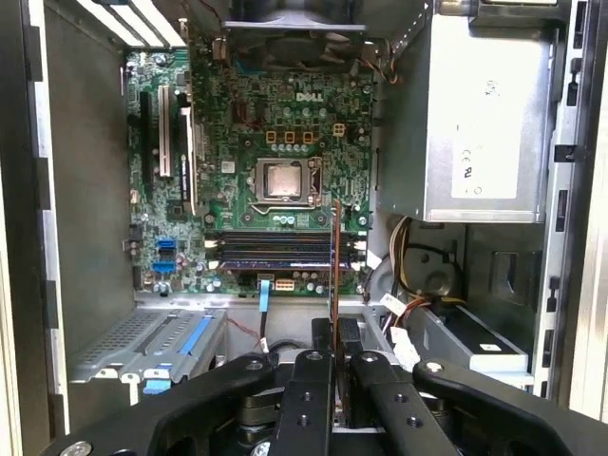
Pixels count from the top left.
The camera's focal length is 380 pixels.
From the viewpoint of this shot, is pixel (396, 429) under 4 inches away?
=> Yes
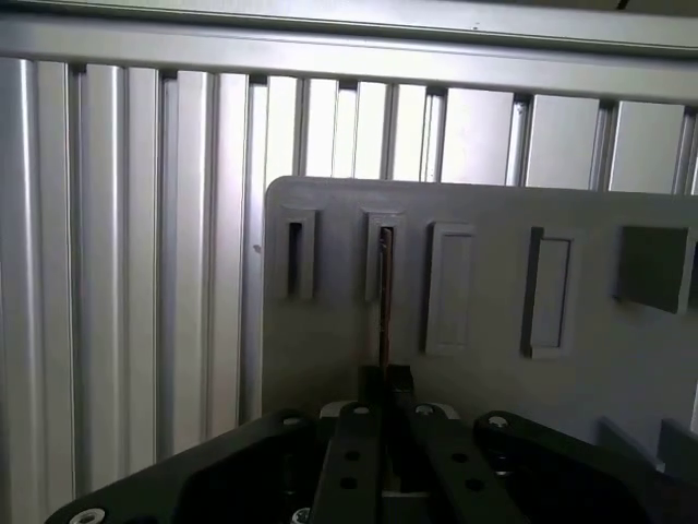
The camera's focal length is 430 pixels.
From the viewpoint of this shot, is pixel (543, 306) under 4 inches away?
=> No
